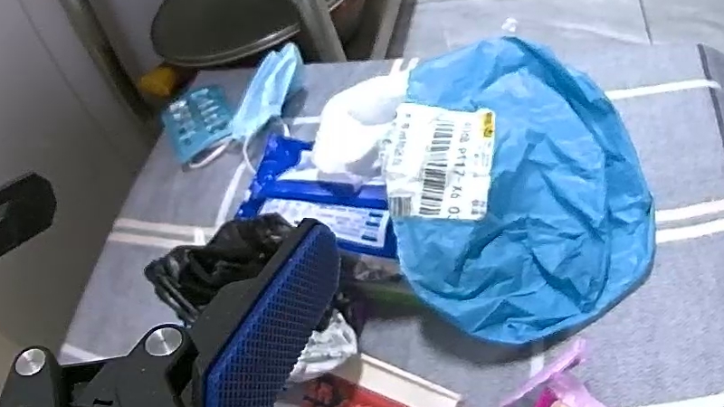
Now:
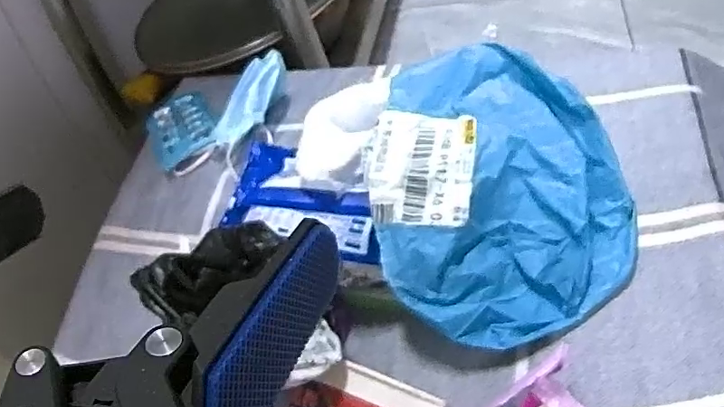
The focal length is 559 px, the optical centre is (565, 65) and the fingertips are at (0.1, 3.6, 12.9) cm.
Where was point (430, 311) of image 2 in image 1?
[447, 305]
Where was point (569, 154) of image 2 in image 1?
[588, 149]
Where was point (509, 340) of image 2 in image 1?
[525, 334]
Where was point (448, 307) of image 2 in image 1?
[465, 301]
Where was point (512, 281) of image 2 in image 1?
[530, 275]
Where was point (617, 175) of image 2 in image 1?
[636, 170]
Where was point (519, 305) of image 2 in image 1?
[536, 299]
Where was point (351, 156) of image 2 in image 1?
[369, 149]
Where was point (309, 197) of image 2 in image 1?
[327, 190]
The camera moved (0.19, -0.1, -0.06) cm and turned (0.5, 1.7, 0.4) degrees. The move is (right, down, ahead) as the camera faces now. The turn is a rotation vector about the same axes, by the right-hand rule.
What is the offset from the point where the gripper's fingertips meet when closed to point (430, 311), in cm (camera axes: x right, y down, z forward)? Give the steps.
Same point in image 1: (447, 305)
Lens distortion: too large to triangulate
Depth by eye ≈ 26.6 cm
Right of the camera ≈ -7.1 cm
Down from the camera ≈ 12.9 cm
Offset = (right, down, depth) − fingertips = (-7.1, 12.9, 26.6) − (0.1, 3.6, 12.9) = (-7.2, 9.3, 13.7) cm
Would the fingertips close on that exact spot? no
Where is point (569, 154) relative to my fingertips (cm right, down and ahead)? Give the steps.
Same point in image 1: (588, 149)
Lens distortion: small
Without the rotation = (588, 149) rotated by (-0.5, -1.7, -0.4) degrees = (572, 154)
Disparity in x = 572 − 569 = 3 px, too small to triangulate
Depth by eye ≈ 33.2 cm
Right of the camera = (x − centre x) × depth ÷ focal length = (569 − 565) × 33.2 ÷ 559 = 0.2 cm
Down from the camera = (y − centre y) × depth ÷ focal length = (154 − 65) × 33.2 ÷ 559 = 5.3 cm
Offset = (right, down, depth) − fingertips = (0.2, 5.3, 33.2) − (0.1, 3.6, 12.9) = (0.1, 1.7, 20.3) cm
Would the fingertips close on that exact spot? no
